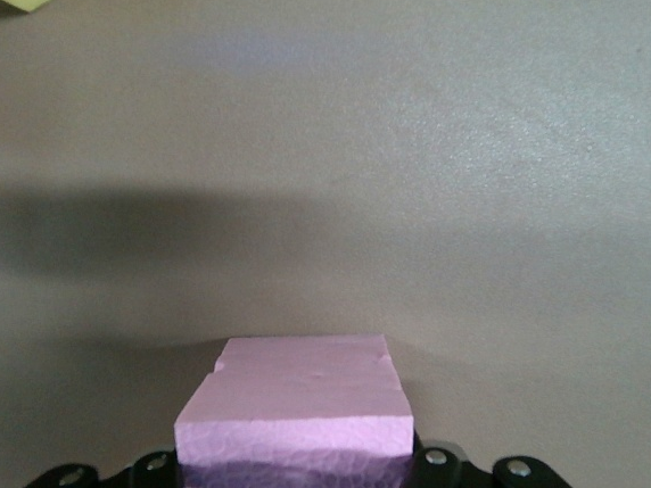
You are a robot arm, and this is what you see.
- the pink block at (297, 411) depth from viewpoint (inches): 4.3
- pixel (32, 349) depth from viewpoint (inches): 6.7
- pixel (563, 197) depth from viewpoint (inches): 6.3
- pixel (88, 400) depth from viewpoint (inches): 6.8
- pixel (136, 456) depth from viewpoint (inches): 6.9
